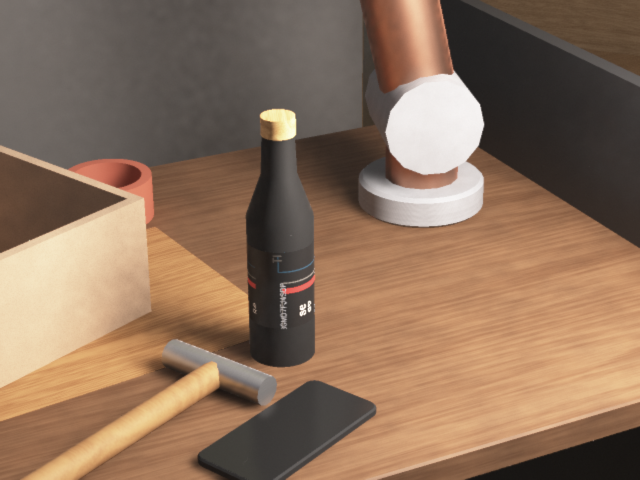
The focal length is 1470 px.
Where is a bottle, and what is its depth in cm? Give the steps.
Position in the image: (280, 252)
Edges: (278, 109), (282, 366)
Apparent span = sqrt((282 - 278)**2 + (366 - 109)**2) = 257 px
Physical span ~ 23.5 cm
Distance = focal length * physical span / apparent span = 1470 * 23.5 / 257 = 134.4 cm
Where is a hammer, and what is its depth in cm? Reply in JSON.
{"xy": [161, 408], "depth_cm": 122.6}
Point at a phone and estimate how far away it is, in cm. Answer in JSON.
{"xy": [287, 433], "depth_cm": 121.5}
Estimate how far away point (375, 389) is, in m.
1.29
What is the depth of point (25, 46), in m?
1.86
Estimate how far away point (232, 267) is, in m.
1.51
